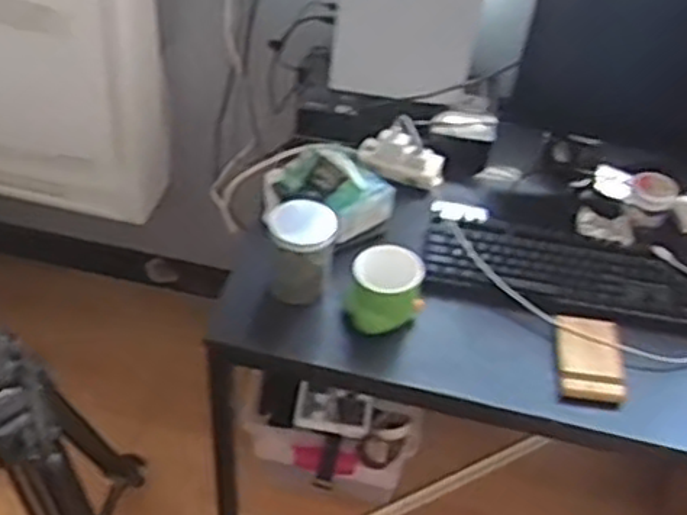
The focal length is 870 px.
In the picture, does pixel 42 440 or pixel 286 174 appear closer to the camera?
pixel 42 440

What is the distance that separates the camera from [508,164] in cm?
145.4

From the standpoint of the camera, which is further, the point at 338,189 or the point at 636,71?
the point at 636,71

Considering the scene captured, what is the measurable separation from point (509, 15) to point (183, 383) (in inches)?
48.87

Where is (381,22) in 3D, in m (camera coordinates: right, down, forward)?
(0.062, -0.381, 1.409)

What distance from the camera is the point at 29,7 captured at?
143.1 cm

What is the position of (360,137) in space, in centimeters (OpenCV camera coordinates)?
(2.8, -20.1, 144.7)

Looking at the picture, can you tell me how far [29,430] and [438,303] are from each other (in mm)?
567

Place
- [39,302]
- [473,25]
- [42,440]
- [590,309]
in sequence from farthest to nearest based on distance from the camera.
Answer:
[39,302]
[473,25]
[590,309]
[42,440]

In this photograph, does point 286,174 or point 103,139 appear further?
point 103,139

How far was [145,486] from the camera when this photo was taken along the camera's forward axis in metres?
1.780

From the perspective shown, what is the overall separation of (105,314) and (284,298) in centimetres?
107.0

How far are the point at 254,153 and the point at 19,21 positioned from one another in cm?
45.4

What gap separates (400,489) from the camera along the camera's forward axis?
5.932 feet

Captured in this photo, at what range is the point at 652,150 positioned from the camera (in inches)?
64.03

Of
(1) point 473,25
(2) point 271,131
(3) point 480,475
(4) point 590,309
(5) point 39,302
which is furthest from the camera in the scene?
(5) point 39,302

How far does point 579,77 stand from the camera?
1.505 meters

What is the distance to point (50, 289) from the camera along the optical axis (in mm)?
2143

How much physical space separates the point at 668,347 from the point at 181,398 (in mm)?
1293

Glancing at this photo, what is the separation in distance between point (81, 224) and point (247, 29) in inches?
30.92

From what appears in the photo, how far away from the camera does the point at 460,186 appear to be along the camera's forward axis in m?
1.386

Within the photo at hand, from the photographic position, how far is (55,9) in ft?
4.649

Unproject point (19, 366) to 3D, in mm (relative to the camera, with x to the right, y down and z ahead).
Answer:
(-392, 132, 1044)
